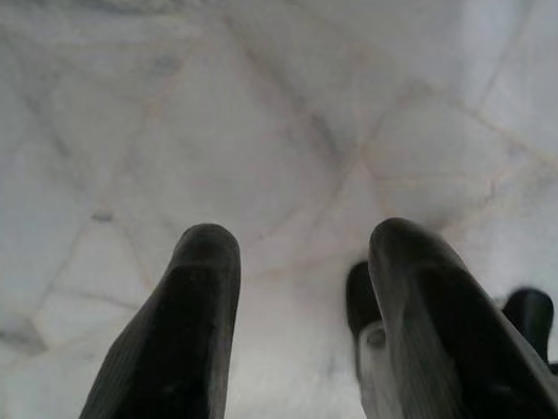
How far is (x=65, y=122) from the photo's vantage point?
671 mm

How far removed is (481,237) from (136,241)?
1.717ft

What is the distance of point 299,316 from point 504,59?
49.1 cm

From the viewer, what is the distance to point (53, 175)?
2.202 feet

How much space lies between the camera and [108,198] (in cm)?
66.4

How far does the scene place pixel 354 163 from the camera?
642 mm

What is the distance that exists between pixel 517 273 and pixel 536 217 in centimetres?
8.7

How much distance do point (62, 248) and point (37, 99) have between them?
0.24 m

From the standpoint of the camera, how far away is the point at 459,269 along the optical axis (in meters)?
0.08

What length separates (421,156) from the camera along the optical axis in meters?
0.64

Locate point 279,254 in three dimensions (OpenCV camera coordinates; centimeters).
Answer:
(0.0, 6.9, 64.7)

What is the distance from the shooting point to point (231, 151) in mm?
654

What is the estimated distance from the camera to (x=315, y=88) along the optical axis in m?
0.65

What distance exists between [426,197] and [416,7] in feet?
0.94

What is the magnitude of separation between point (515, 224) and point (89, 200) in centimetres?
65.0

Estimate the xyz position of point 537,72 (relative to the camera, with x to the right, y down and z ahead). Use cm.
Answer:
(38.3, -20.3, 63.4)

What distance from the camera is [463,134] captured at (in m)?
0.64

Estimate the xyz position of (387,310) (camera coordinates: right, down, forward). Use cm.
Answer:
(2.4, 2.2, 9.2)
